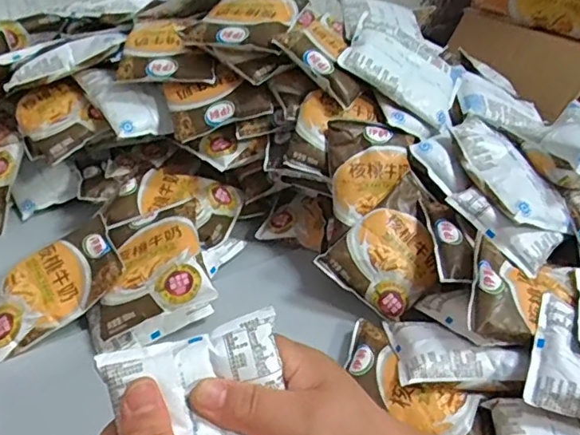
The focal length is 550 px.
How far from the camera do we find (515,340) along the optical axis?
0.411 m

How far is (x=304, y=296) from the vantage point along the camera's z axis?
0.522 meters

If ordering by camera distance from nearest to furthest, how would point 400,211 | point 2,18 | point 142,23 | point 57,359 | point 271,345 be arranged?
point 271,345
point 57,359
point 400,211
point 142,23
point 2,18

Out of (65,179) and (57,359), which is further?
(65,179)

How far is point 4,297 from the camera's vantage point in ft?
1.602

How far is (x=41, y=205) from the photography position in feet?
2.064

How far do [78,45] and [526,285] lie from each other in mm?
502

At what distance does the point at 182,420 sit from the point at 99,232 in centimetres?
26.5

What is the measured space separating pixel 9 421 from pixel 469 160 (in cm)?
43.8

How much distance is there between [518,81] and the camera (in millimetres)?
1001

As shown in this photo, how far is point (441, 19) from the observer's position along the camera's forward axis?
106.6 cm

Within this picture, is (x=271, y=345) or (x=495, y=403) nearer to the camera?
(x=271, y=345)

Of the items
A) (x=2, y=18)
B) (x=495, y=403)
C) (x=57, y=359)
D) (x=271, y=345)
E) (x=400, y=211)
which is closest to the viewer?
(x=271, y=345)

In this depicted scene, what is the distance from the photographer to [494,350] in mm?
412

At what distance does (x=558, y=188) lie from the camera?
50.7 cm

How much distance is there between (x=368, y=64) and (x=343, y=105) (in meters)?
0.052

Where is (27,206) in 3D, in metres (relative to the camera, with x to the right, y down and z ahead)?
(-0.286, -0.012, 0.622)

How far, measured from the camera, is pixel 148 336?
18.57 inches

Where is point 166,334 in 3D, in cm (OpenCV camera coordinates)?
(-10.4, 10.0, 47.6)

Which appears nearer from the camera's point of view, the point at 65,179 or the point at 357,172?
the point at 357,172

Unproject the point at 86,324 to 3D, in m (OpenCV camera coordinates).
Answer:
(-0.177, 0.094, 0.495)

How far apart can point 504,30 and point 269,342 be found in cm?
82.2

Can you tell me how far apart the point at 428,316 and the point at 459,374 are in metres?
0.078
